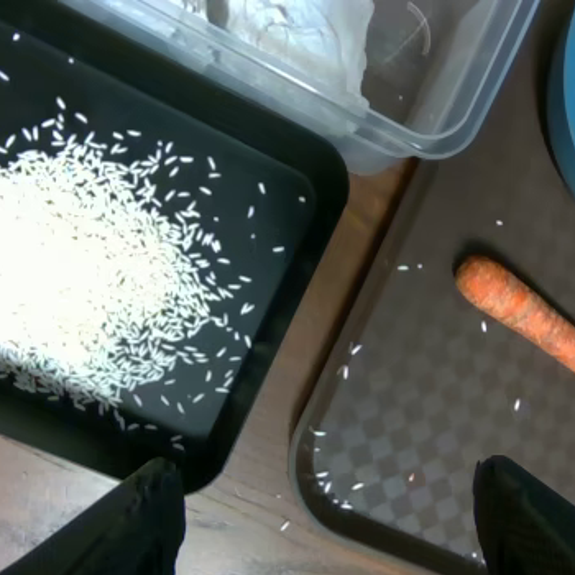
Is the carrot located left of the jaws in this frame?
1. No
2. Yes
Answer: 1
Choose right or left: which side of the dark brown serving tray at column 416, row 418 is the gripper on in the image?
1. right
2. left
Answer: 2
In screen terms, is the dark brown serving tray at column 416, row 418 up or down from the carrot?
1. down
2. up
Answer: 1
